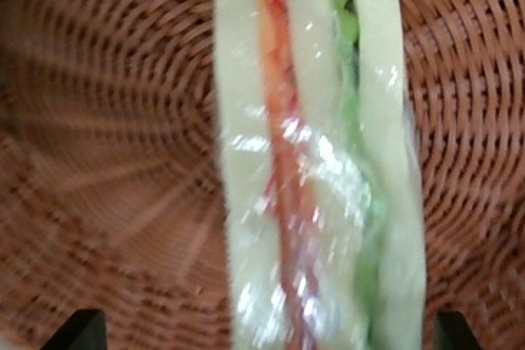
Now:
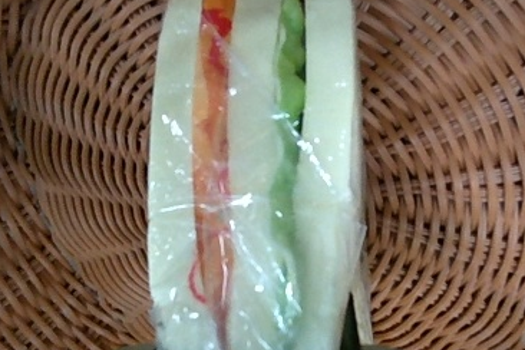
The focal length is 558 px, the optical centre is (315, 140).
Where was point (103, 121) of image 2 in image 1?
[90, 48]
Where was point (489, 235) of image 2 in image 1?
[458, 141]
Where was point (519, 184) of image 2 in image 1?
[485, 93]
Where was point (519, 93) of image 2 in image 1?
[487, 12]
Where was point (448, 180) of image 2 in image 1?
[424, 91]
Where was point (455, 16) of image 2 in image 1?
out of view
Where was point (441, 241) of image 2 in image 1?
hidden
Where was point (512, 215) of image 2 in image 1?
[478, 122]
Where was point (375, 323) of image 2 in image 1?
hidden
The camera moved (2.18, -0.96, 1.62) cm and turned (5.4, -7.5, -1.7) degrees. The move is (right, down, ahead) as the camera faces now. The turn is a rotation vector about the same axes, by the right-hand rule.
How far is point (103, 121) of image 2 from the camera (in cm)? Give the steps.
Same point in image 1: (90, 48)
Lens distortion: small
With the camera's turn undone = (90, 48) rotated by (-5.4, 7.5, 1.7) degrees = (175, 99)
Disparity in x = 175 - 103 = 72 px
Pixels from centre = 175 - 315 = -140 px
Depth = (focal length * move right - pixels from centre * move ahead) / disparity = (558 * 2.18 - (-140) * 1.62) / 72 = (1216.44 - (-226.8)) / 72 = 1443.24 / 72 = 20.0 cm
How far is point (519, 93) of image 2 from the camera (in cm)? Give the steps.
Same point in image 1: (487, 12)
Lens distortion: small
With the camera's turn undone = (487, 12) rotated by (-5.4, 7.5, 1.7) degrees = (570, 68)
Disparity in x = 570 - 519 = 51 px
Pixels from centre = 570 - 315 = 255 px
Depth = (focal length * move right - pixels from centre * move ahead) / disparity = (558 * 2.18 - 255 * 1.62) / 51 = (1216.44 - 413.1) / 51 = 803.34 / 51 = 15.8 cm
